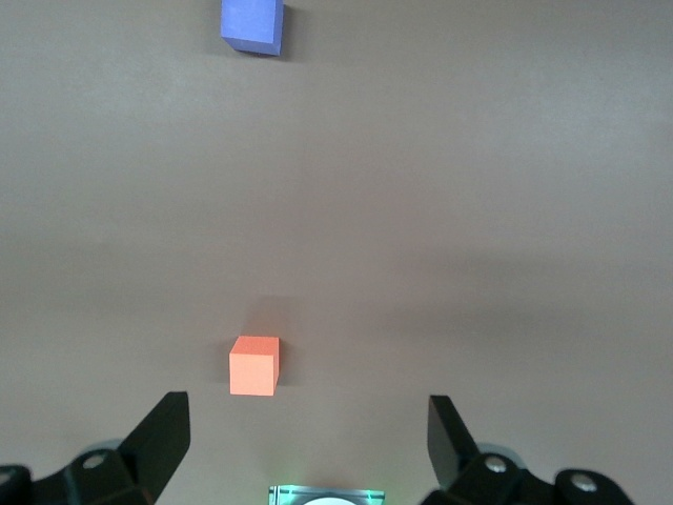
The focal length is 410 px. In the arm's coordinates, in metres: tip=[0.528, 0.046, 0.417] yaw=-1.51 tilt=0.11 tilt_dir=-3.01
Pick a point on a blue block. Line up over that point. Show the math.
Blue block: pixel (250, 28)
Going straight down, the gripper lands at: (326, 230)
Gap right in the picture ≈ -0.081 m
Gap up in the picture ≈ 0.243 m
Picture right, in the arm's axes = (cos(yaw), sin(yaw)) = (cos(-1.51), sin(-1.51)) = (0.061, -0.998)
Picture up, in the arm's axes = (-sin(yaw), cos(yaw)) = (0.998, 0.061)
Move = gap right × picture right + gap up × picture up = -0.081 × (0.061, -0.998) + 0.243 × (0.998, 0.061) = (0.238, 0.096) m
Target = tip + move = (0.528, 0.046) + (0.238, 0.096) = (0.766, 0.142) m
Distance to move = √(0.238² + 0.096²) = 0.257 m
Lined up before the move (within 0.02 m)? 0.257 ≥ 0.02, so no
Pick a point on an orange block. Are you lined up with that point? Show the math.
Orange block: pixel (256, 355)
Going straight down, the gripper lands at: (326, 230)
Gap right in the picture ≈ -0.100 m
Gap up in the picture ≈ -0.165 m
Picture right, in the arm's axes = (cos(yaw), sin(yaw)) = (cos(-1.51), sin(-1.51)) = (0.061, -0.998)
Picture up, in the arm's axes = (-sin(yaw), cos(yaw)) = (0.998, 0.061)
Move = gap right × picture right + gap up × picture up = -0.100 × (0.061, -0.998) + (-0.165) × (0.998, 0.061) = (-0.171, 0.090) m
Target = tip + move = (0.528, 0.046) + (-0.171, 0.090) = (0.357, 0.136) m
Distance to move = √((-0.171)² + 0.090²) = 0.193 m
Lined up (within 0.02 m)? 0.193 ≥ 0.02, so no
